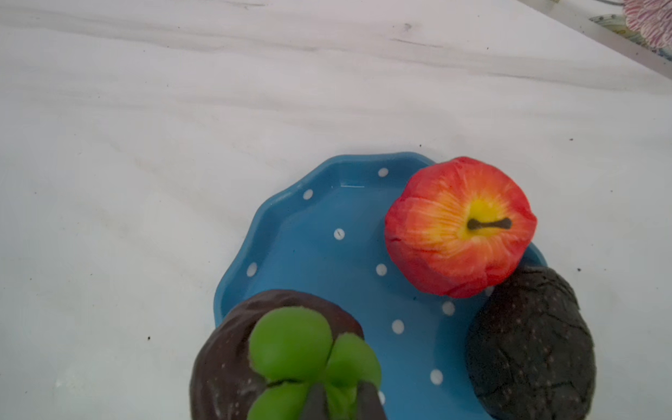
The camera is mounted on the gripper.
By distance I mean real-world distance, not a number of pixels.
<question>How far apart, point to point, are the spot at pixel (254, 175) and the spot at pixel (638, 276)? Tell me briefly.</question>
<answer>approx 26.9 centimetres</answer>
<question>Pick the nearer of the spot at pixel (638, 276) and the spot at pixel (124, 411). Tell me briefly.</question>
<answer>That's the spot at pixel (124, 411).</answer>
<question>Find the depth of the spot at pixel (254, 175). Tell me briefly.</question>
<answer>24.4 centimetres.</answer>
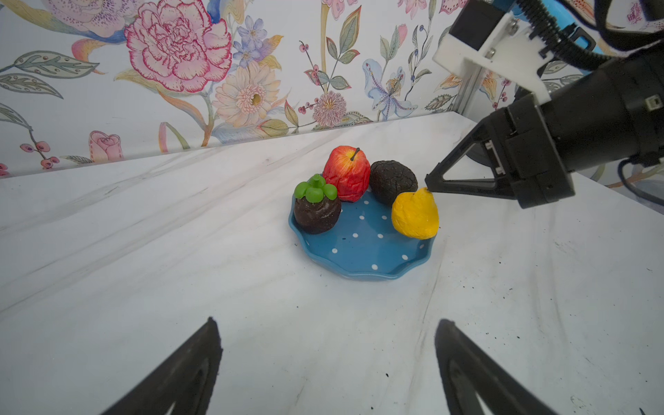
<question>How far apart, point to point, are the spot at pixel (416, 268) and the spot at pixel (241, 349)? Tell me briefly.</question>
<answer>approx 20.6 centimetres</answer>
<question>Pick the nearer of the spot at pixel (416, 268) and the spot at pixel (282, 120). Tell me briefly.</question>
<answer>That's the spot at pixel (416, 268).</answer>
<question>Find the depth of the spot at pixel (333, 124). Tell me briefly.</question>
<answer>59.5 centimetres.</answer>
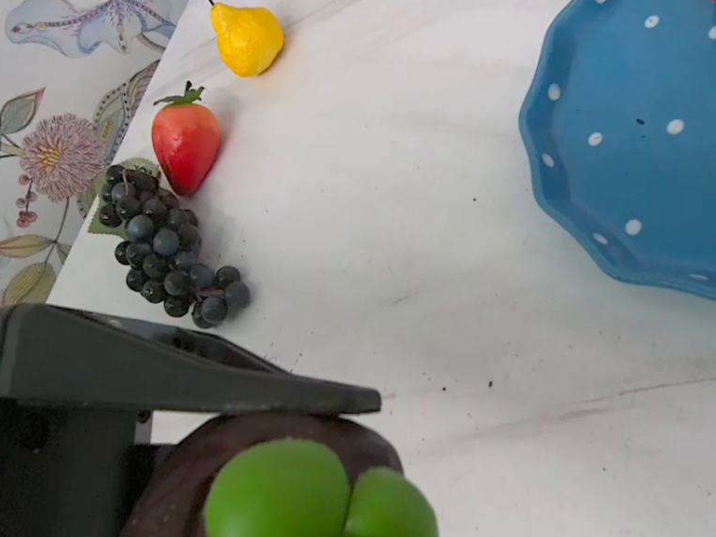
<question>How far apart, point to point, are the spot at pixel (392, 282) and the spot at pixel (103, 66)? Tell me briefly.</question>
<answer>approx 48.9 centimetres</answer>
<question>Pick the nearer of the spot at pixel (279, 278) and the spot at pixel (550, 251). Tell me briefly.</question>
<answer>That's the spot at pixel (550, 251).</answer>
<question>Find the depth of the spot at pixel (144, 14). Tell me briefly.</question>
<answer>70.9 centimetres.</answer>
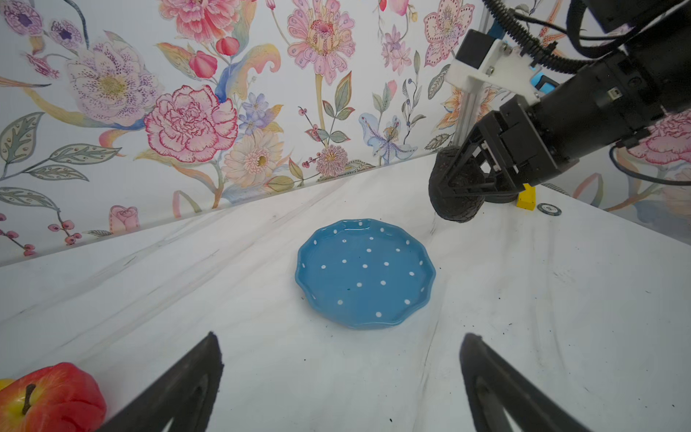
<question>How far apart, point to point, are the spot at pixel (50, 43) and the spot at pixel (125, 61)? Tell me briefly.</question>
<answer>approx 7.9 centimetres</answer>
<question>Pick the nearer of the spot at pixel (450, 188) and the spot at pixel (202, 230). Tell me briefly.</question>
<answer>That's the spot at pixel (450, 188).</answer>
<question>Find the depth of the spot at pixel (50, 43). Tell me briefly.</question>
<answer>32.6 centimetres.</answer>
